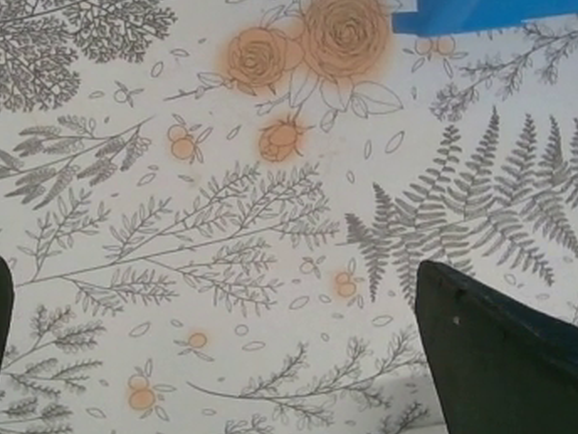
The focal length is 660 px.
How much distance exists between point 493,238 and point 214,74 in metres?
0.17

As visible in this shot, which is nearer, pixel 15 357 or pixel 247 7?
pixel 247 7

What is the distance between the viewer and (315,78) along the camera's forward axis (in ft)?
1.00

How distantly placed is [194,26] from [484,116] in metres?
0.15

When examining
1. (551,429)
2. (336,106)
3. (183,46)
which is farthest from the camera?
(336,106)

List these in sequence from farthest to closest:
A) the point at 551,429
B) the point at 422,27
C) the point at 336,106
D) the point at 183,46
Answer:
1. the point at 336,106
2. the point at 183,46
3. the point at 422,27
4. the point at 551,429

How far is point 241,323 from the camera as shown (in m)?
0.33

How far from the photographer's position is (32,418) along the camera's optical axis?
32.4 centimetres

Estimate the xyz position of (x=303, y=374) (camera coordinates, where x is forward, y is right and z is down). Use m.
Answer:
(0.349, 0.007, 0.081)

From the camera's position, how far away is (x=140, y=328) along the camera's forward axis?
322mm

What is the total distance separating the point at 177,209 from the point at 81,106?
65 mm

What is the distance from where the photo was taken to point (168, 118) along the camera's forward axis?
11.61 inches

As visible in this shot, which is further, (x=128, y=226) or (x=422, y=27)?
(x=128, y=226)

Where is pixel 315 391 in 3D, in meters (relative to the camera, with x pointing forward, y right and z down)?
(0.354, 0.013, 0.091)

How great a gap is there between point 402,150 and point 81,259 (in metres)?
0.16

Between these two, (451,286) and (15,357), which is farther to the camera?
(15,357)

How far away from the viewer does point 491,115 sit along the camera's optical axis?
32.9 centimetres

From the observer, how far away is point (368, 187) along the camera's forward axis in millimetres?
326

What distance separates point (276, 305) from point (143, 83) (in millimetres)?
128

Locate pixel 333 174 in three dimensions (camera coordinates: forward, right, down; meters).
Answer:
(0.320, 0.021, -0.021)

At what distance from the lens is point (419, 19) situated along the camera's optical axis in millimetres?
255

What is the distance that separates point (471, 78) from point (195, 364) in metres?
0.19

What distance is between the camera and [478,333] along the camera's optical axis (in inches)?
4.90
